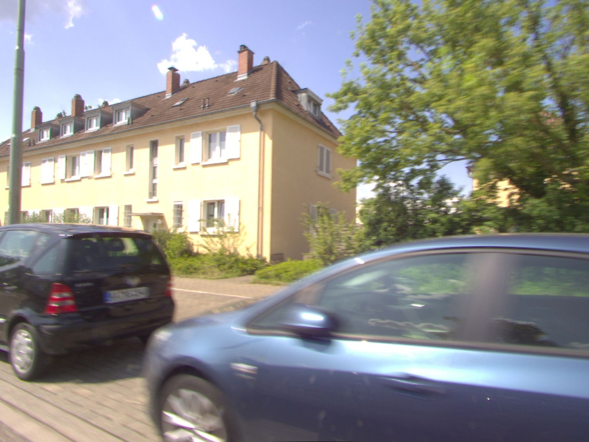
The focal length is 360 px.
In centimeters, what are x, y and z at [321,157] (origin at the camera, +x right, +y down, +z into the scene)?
(132, -295, 1751)

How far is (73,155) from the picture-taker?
850 inches

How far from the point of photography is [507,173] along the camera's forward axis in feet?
35.2

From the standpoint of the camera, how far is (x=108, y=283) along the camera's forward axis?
4.10 meters

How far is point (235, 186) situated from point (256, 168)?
1.22 meters

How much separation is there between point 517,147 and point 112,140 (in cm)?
1892

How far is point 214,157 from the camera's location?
1595 cm

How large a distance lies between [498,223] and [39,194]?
25.0m

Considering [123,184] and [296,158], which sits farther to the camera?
[123,184]

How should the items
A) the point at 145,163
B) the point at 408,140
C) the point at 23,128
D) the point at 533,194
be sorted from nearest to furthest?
the point at 408,140 < the point at 533,194 < the point at 23,128 < the point at 145,163

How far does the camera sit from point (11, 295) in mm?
3838

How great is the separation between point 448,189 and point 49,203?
73.6 feet

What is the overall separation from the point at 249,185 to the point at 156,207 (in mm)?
5446

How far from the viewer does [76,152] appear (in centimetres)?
2109

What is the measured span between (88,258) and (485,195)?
31.1 ft

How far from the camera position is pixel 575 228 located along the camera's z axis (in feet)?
27.3

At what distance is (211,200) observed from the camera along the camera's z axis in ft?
52.0

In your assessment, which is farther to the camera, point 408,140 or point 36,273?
point 408,140

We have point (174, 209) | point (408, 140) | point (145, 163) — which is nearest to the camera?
point (408, 140)

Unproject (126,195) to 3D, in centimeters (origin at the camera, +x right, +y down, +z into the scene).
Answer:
(-834, -123, 1858)

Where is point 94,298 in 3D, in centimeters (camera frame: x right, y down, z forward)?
(-277, 104, 516)

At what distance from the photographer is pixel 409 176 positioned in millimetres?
12184

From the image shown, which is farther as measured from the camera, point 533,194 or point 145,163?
point 145,163
